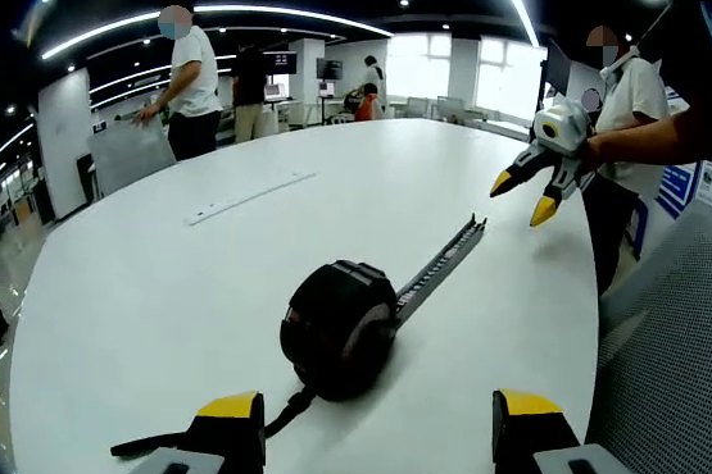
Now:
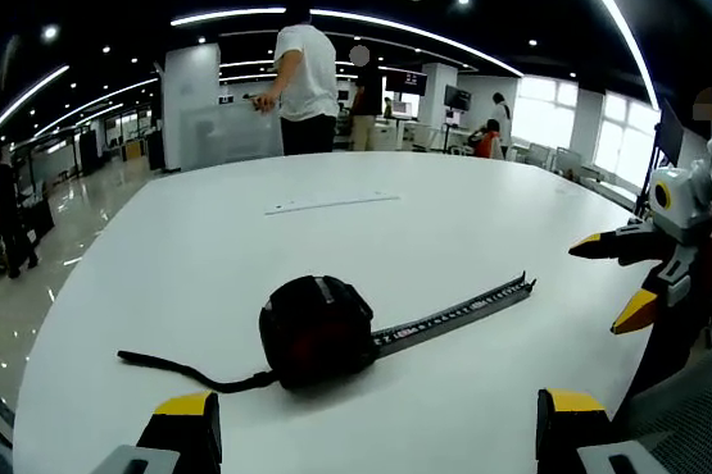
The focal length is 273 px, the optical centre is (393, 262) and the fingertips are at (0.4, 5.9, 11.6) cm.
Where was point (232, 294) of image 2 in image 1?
[193, 320]
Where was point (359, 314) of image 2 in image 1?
[389, 288]
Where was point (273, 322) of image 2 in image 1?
[309, 330]
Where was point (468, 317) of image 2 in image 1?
[448, 265]
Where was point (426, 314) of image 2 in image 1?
[410, 275]
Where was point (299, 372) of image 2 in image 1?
[346, 375]
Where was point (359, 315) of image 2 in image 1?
[390, 289]
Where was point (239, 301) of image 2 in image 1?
[205, 326]
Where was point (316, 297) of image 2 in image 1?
[350, 284]
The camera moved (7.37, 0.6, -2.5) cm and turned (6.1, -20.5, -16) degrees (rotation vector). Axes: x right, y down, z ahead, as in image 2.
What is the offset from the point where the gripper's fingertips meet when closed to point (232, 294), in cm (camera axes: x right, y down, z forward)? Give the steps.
Same point in image 1: (193, 320)
Lens distortion: too large to triangulate
Depth by eye ≈ 28.3 cm
Right of the camera ≈ -19.1 cm
Down from the camera ≈ 3.7 cm
Offset = (right, down, depth) - fingertips = (-19.1, 3.7, 28.3) - (0.4, 5.9, 11.6) = (-19.5, -2.2, 16.7) cm
Between the fingers? no
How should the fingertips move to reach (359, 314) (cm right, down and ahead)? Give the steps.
Same point in image 1: (389, 288)
Lens distortion: small
With the camera's turn undone = (389, 288) rotated by (-6.1, 20.5, 16) degrees = (478, 332)
Parallax in x = 478 - 359 = 119 px
Pixels from centre = 478 - 393 = 85 px
Depth = (focal length × move right - pixels from centre × move ahead) / parallax = (273 × 7.37 - 85 × (-2.5)) / 119 = (2012.01 - (-212.5)) / 119 = 2224.51 / 119 = 18.7 cm
Right of the camera = (x - centre x) × depth / focal length = (359 - 393) × 18.7 / 273 = -2.3 cm
Down from the camera = (y - centre y) × depth / focal length = (314 - 262) × 18.7 / 273 = 3.6 cm
Offset = (right, down, depth) - fingertips = (-2.3, 3.6, 18.7) - (0.4, 5.9, 11.6) = (-2.7, -2.3, 7.1) cm
Between the fingers? no
